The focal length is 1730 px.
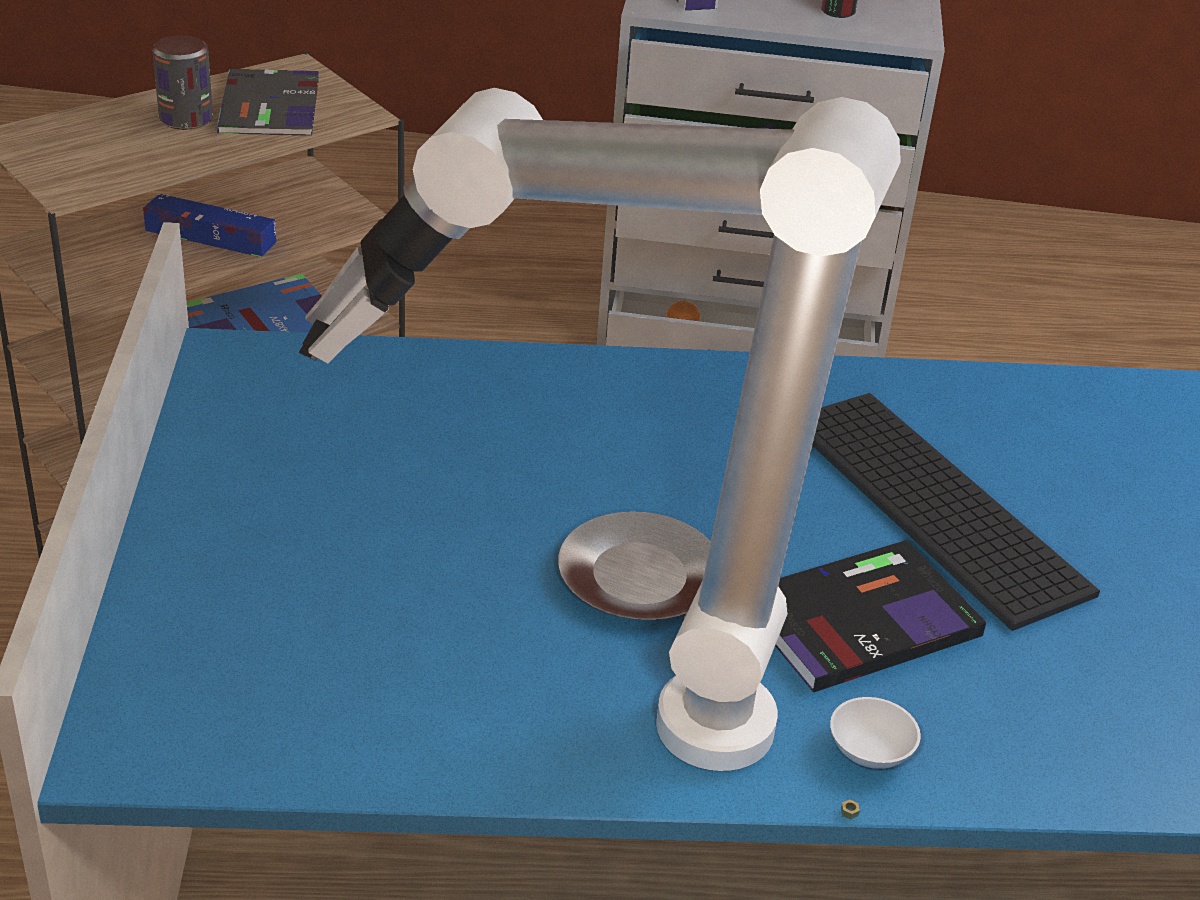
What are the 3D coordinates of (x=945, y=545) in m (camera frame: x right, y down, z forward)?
(0.402, 0.111, 2.009)

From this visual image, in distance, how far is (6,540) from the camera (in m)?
2.977

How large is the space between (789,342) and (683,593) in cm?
55.1

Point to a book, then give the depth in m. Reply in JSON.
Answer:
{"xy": [870, 615], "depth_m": 1.896}

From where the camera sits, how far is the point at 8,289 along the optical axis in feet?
11.858

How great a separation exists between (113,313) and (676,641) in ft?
3.444

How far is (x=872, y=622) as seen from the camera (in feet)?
6.192

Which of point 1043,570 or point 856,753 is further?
point 1043,570

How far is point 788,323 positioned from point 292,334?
104.4 cm

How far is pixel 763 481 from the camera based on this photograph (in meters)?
1.531

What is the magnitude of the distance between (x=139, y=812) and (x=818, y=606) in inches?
29.43

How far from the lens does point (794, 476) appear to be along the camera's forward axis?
5.035 feet

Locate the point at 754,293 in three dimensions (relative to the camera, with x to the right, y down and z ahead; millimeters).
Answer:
(309, -313, 3449)

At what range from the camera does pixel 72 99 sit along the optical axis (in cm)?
433.6

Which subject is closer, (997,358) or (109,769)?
(109,769)

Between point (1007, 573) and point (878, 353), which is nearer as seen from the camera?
point (1007, 573)

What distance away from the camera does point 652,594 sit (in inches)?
75.84

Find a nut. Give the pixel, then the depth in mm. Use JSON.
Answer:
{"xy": [851, 806], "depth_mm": 1695}

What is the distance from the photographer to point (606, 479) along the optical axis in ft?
6.877
